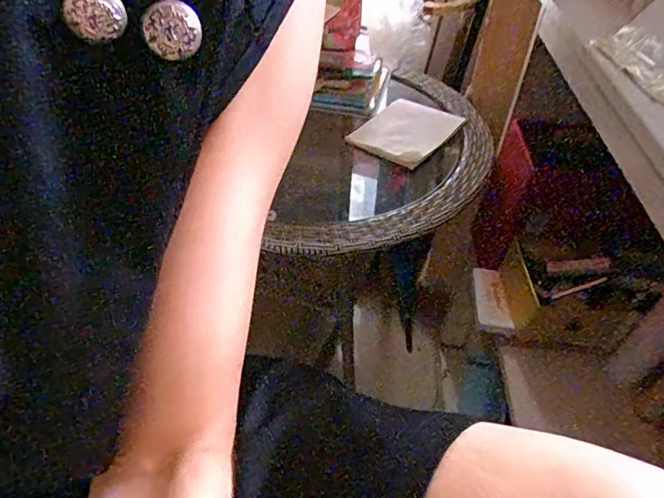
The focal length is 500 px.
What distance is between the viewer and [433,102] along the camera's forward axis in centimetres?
87.4

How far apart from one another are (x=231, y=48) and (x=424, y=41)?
1.146 metres

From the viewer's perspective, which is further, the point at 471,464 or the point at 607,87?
the point at 607,87

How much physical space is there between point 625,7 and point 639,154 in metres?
0.230

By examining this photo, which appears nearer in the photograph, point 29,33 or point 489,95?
point 29,33

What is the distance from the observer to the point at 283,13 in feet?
0.632

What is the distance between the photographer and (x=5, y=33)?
0.656ft

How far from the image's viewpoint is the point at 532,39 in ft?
2.111

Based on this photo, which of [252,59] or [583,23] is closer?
[252,59]

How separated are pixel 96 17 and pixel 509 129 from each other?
64.6 cm

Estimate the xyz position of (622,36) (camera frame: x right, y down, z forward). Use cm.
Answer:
(27.0, -19.7, 46.1)

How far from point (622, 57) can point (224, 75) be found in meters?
0.407

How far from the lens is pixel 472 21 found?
1080mm

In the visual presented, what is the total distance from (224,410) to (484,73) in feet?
2.316

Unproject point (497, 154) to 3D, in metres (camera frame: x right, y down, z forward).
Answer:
(0.247, -0.142, 0.742)

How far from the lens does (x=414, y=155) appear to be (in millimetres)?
731

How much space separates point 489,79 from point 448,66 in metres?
0.441

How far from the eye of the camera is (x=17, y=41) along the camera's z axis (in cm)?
20.2

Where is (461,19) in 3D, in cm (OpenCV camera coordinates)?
(28.9, -51.2, 111.1)

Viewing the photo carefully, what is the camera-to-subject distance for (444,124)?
80.3 cm

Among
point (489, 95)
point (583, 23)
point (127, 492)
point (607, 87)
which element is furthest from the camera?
point (489, 95)

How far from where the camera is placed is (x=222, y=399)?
0.259m

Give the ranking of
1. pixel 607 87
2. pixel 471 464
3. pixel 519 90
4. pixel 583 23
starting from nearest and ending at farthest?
pixel 471 464, pixel 607 87, pixel 583 23, pixel 519 90
